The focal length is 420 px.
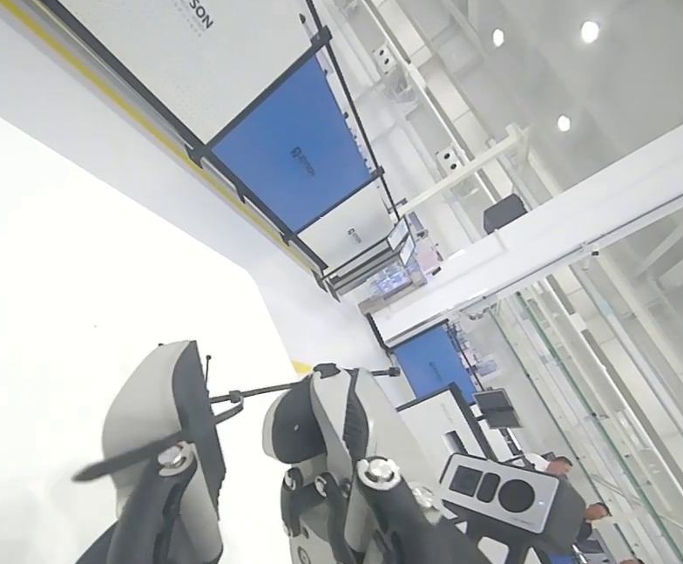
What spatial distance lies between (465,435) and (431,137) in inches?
204.20

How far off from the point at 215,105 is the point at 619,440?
221.66 inches

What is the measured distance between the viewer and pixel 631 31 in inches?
153.04

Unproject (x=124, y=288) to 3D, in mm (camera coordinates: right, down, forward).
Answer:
(-224, 4, 385)

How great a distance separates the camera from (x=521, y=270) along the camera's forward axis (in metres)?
4.027

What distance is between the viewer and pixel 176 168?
7.142 ft

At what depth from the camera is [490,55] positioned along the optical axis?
556.5cm

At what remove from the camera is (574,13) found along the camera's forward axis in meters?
4.345

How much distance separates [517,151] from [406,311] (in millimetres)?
2481

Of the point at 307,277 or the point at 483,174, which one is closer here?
the point at 307,277

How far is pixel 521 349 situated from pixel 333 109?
13.773 feet

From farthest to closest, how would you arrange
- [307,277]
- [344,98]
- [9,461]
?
[307,277], [344,98], [9,461]

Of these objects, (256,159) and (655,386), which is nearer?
(256,159)

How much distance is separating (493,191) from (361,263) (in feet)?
8.086

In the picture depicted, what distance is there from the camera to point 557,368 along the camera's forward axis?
210.44 inches

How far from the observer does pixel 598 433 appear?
505.0 centimetres

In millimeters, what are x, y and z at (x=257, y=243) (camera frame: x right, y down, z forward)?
(-581, -253, 2759)

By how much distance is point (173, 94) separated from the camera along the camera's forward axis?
2137mm

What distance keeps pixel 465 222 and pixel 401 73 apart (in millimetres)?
2097

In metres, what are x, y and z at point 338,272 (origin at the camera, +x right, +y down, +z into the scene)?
(-0.040, -0.075, 4.101)

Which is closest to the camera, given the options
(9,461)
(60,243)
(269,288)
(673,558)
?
(9,461)

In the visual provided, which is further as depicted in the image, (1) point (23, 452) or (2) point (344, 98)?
(2) point (344, 98)

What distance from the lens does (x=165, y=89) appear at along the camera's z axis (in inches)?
82.72
